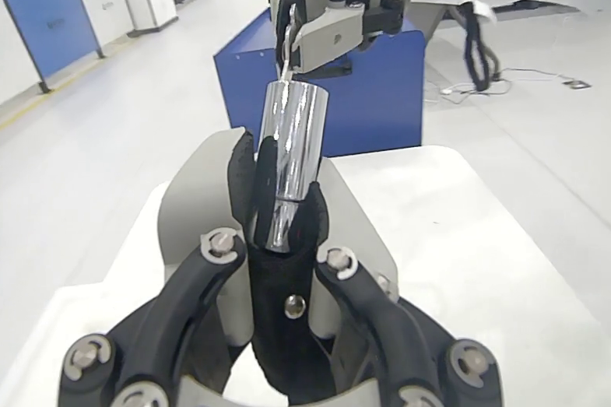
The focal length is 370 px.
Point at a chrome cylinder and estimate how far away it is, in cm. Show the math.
Location: (290, 160)
Opposite edges: (276, 251), (298, 81)
Size in the image = √((298 − 276)² + (251 − 81)²) = 171 px
Real size ≈ 5.5 cm
Distance from the camera = focal length × real size / size in the image = 370 × 5.5 / 171 = 11.9 cm
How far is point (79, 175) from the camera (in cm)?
224.4
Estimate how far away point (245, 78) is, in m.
0.76
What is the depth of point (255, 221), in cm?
11.0
